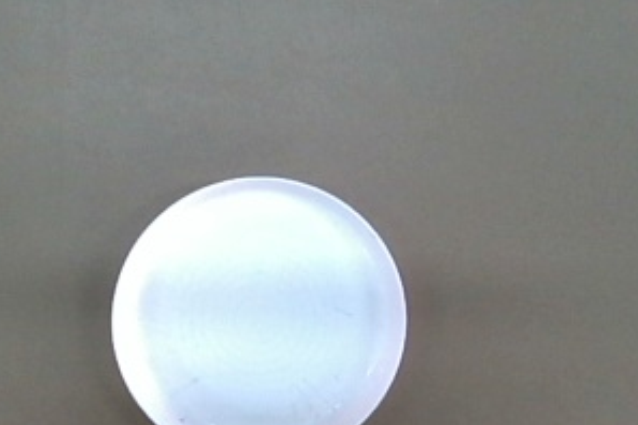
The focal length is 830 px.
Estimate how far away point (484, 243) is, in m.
0.535
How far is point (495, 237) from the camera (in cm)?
53.4
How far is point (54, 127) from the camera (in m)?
0.517
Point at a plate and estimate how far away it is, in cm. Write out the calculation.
Location: (256, 305)
Opposite edges: (112, 320), (404, 320)
Span in pixels = 404 - 112 = 292 px
Actual span ~ 18.4 cm
Depth = focal length * actual span / span in pixels = 830 * 18.4 / 292 = 52.3 cm
